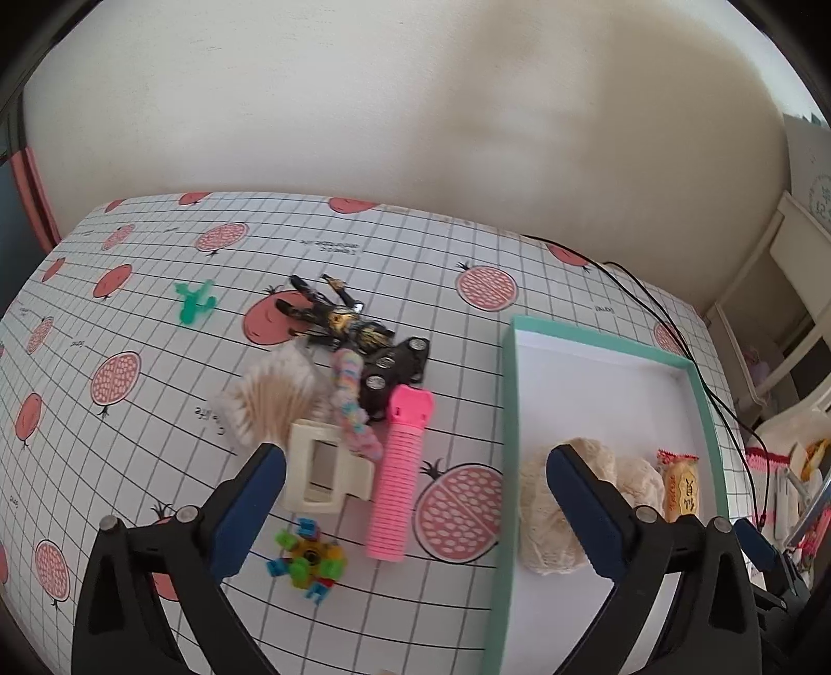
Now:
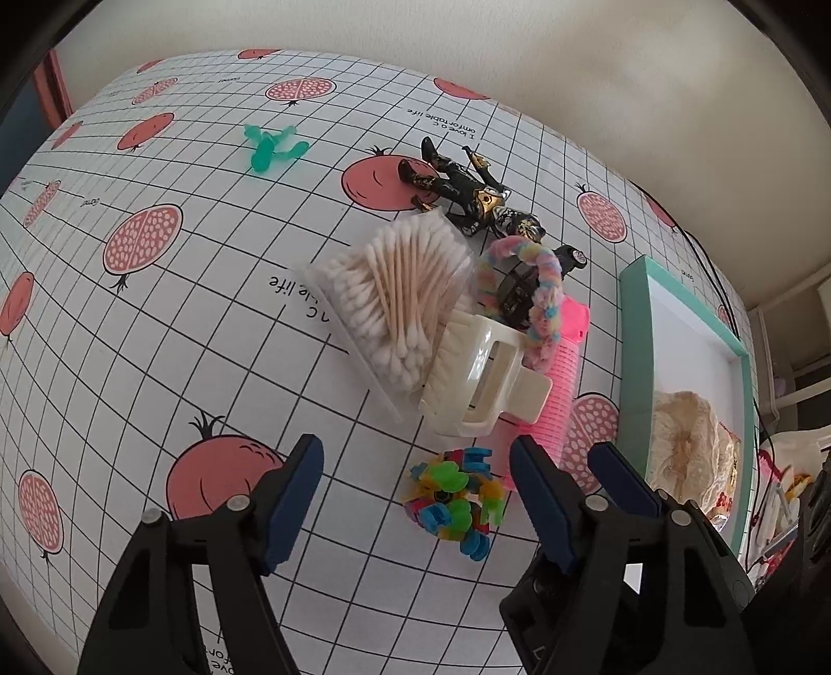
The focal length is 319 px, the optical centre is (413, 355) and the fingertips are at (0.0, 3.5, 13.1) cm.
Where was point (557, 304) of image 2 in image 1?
[350, 402]
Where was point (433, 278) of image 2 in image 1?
[287, 397]
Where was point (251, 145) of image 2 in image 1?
[182, 299]
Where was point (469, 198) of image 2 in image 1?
[325, 322]
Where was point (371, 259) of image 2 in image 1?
[244, 391]
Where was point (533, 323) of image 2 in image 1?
[338, 421]
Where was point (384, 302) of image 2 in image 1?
[253, 421]
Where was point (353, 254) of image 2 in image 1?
[238, 387]
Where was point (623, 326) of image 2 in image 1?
[503, 392]
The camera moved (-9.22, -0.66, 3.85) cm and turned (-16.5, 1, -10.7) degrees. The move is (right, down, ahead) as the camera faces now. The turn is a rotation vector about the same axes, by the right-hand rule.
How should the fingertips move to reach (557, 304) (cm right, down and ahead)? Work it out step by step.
In image 1: (350, 402)
Lens distortion: small
With the camera's turn undone = (350, 402) rotated by (16.5, -1, 10.7) degrees = (345, 297)
Parallax in x = 345 - 557 = -212 px
Pixels from centre = 345 - 413 = -68 px
Depth = (focal length × move right - pixels from centre × move ahead) / parallax = (319 × (-9.22) - (-68) × 3.85) / (-212) = (-2941.18 - (-261.8)) / (-212) = -2679.38 / (-212) = 12.6 cm
Right of the camera ≈ 6.2 cm
Down from the camera ≈ -2.2 cm
From the fingertips = (right, down, depth) - fingertips = (6.2, -2.2, 12.6) - (0.0, 3.5, 13.1) = (6.2, -5.7, -0.5) cm
Between the fingers? no
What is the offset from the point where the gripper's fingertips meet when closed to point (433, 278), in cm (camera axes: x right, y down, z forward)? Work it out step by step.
In image 1: (287, 397)
Lens distortion: too large to triangulate
Depth by eye ≈ 14.5 cm
Right of the camera = (x - centre x) × depth / focal length = (433 - 413) × 14.5 / 319 = 0.9 cm
Down from the camera = (y - centre y) × depth / focal length = (278 - 355) × 14.5 / 319 = -3.5 cm
From the fingertips = (right, down, depth) - fingertips = (0.9, -3.5, 14.5) - (0.0, 3.5, 13.1) = (0.9, -7.0, 1.4) cm
Between the fingers? no
